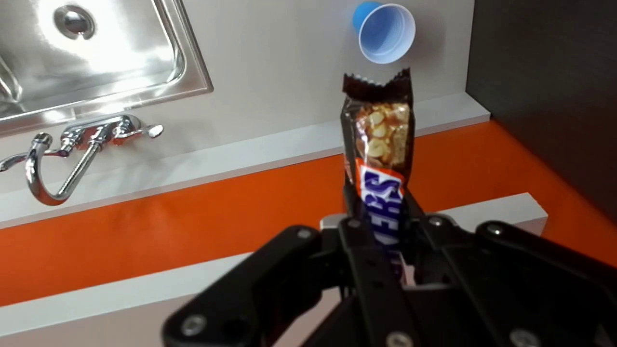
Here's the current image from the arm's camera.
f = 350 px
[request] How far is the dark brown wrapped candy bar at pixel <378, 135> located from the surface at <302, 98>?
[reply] Around 596mm.
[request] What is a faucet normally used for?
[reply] Dispensing water
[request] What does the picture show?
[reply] A black gripper holds a wrapped snack bar over a toy-like kitchen scene with a metal sink, a faucet, a small cup and orange surfaces.
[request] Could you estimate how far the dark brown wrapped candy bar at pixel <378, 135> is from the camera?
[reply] Around 149mm.
